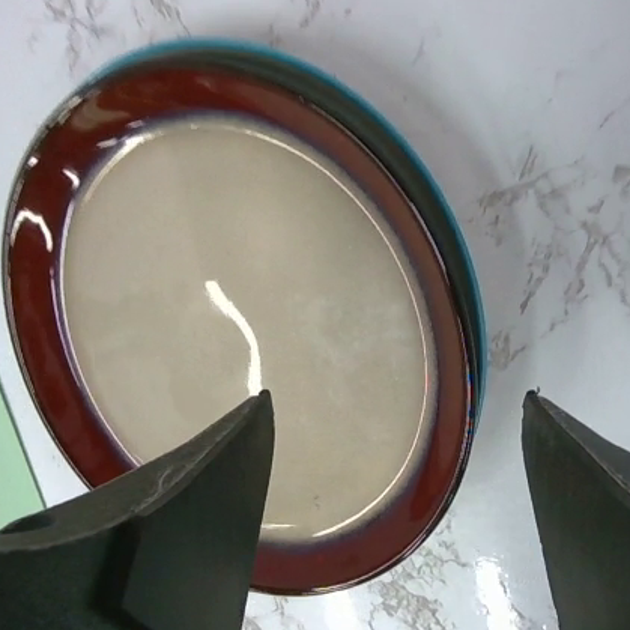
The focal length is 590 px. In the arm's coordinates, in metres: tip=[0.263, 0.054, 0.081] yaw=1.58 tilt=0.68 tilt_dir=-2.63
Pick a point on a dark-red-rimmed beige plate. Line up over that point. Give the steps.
Dark-red-rimmed beige plate: pixel (215, 247)
Spot straight below the gripper: (442, 362)
Offset right in the image ≈ -0.091 m
Offset up in the image ≈ 0.031 m
Image right, in the arm's axes = (cos(yaw), sin(yaw)) = (cos(1.58), sin(1.58)) = (-0.009, 1.000)
Image up, in the arm's axes = (-sin(yaw), cos(yaw)) = (-1.000, -0.009)
Move = offset right * image right + offset up * image up = -0.091 * (-0.009, 1.000) + 0.031 * (-1.000, -0.009) = (-0.030, -0.091) m
New position = tip + move = (0.263, 0.054) + (-0.030, -0.091) = (0.233, -0.037) m
Length of the move = sqrt((-0.030)^2 + (-0.091)^2) = 0.096 m
Already lined up (within 0.02 m)? 0.096 >= 0.02, so no
